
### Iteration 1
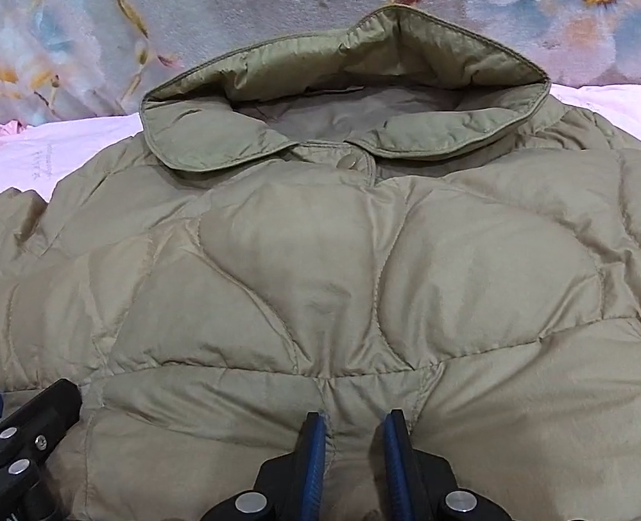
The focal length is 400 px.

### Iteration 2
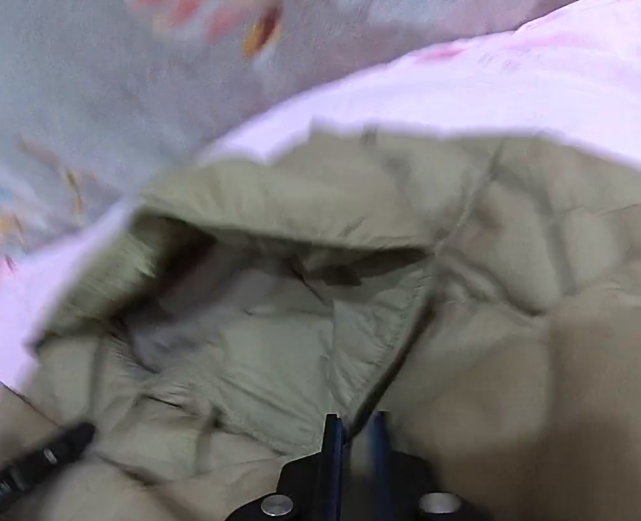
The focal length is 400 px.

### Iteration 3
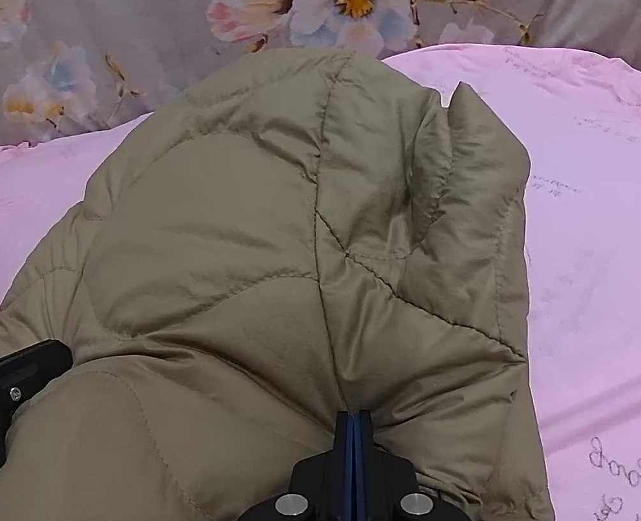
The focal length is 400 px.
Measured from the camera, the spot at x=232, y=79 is 21 cm away.
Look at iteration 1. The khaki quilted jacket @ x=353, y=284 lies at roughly 14 cm from the camera.
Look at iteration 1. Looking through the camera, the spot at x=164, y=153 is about 23 cm away.
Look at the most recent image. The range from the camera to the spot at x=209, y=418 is 11 cm.
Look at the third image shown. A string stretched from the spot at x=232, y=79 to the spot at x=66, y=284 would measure 14 cm.
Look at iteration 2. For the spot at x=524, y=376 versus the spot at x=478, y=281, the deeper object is the spot at x=478, y=281.
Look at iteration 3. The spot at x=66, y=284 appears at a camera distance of 16 cm.
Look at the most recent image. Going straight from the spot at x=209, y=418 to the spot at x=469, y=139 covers 13 cm.
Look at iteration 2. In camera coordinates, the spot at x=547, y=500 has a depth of 6 cm.
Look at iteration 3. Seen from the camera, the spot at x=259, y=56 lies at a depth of 22 cm.
